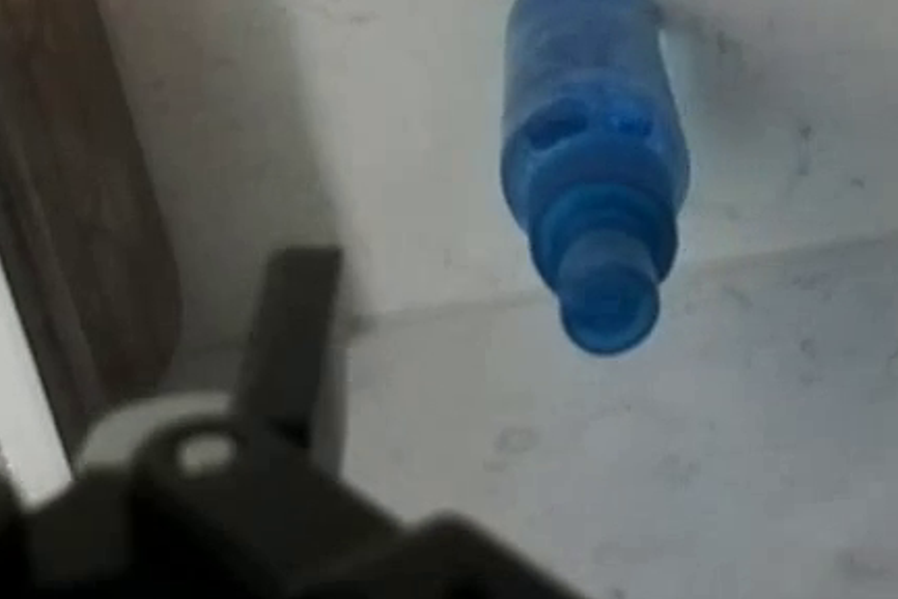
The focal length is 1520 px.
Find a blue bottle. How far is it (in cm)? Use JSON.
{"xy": [594, 160], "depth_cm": 23.1}
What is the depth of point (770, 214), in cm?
34.7
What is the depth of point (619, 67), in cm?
25.9
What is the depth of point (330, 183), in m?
0.347
